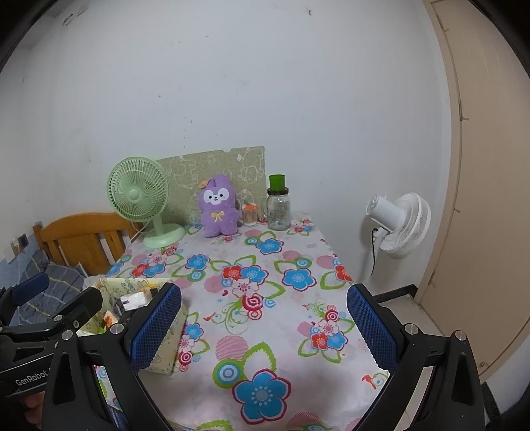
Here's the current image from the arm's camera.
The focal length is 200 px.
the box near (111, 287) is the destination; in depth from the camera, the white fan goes closer
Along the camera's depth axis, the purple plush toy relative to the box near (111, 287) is farther.
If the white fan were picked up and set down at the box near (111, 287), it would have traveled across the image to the left.
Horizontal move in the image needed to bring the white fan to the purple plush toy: left.
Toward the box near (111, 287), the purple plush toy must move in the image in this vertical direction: down.
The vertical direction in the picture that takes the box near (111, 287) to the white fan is up.
